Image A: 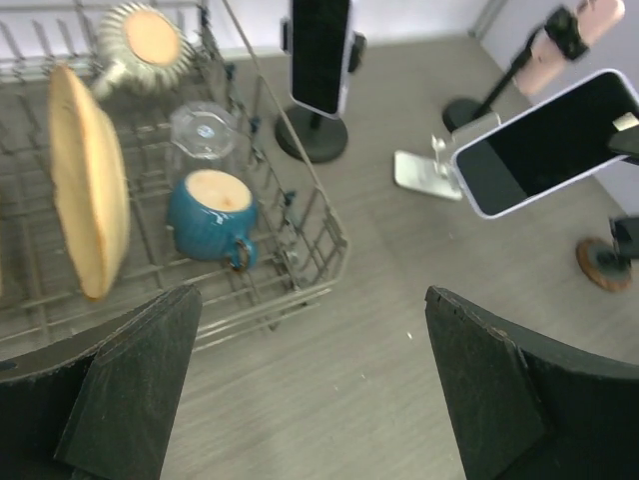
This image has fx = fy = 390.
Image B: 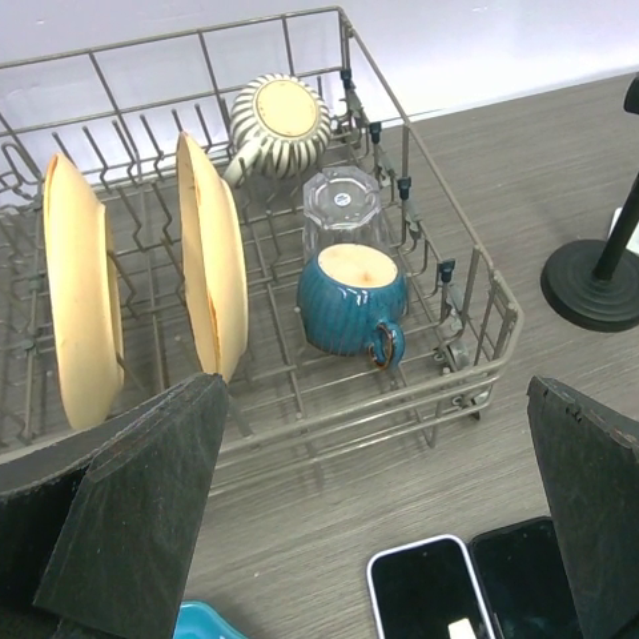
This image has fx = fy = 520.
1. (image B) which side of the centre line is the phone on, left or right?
Right
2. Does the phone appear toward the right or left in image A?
Right
